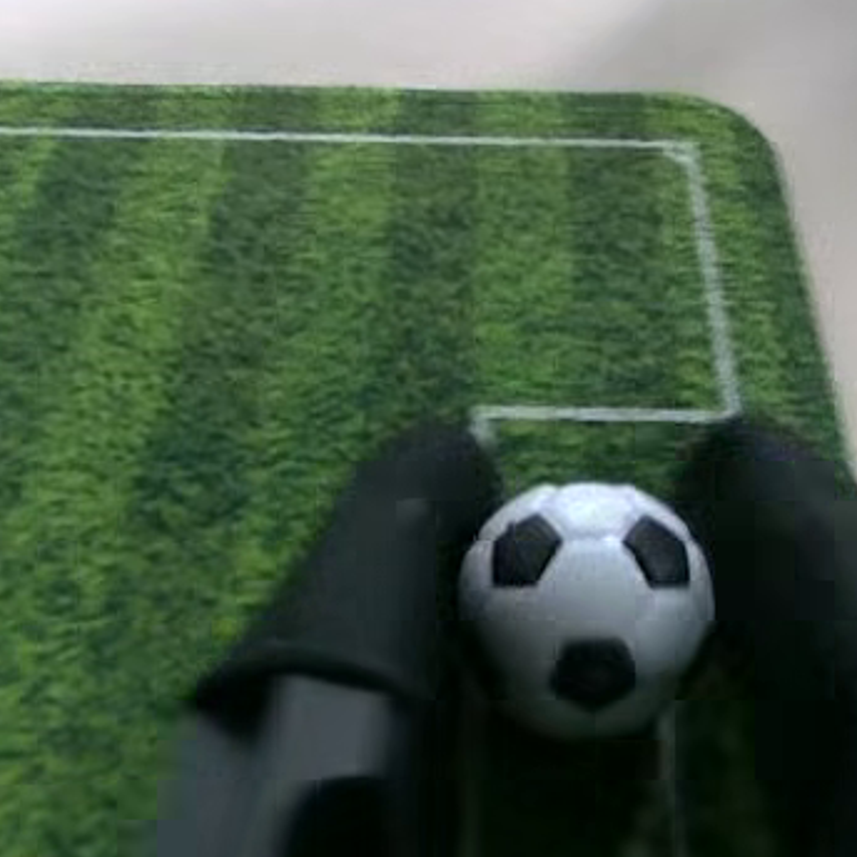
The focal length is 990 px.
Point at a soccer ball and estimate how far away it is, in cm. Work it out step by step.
Location: (584, 581)
Opposite edges: (577, 484), (596, 735)
Size in the image = sqrt((596 - 577)**2 + (735 - 484)**2) = 252 px
Physical size ~ 2.1 cm
Distance = focal length * physical size / size in the image = 990 * 2.1 / 252 = 8.2 cm
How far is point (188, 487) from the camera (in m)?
0.107
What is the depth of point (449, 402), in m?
0.115
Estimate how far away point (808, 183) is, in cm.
14.5
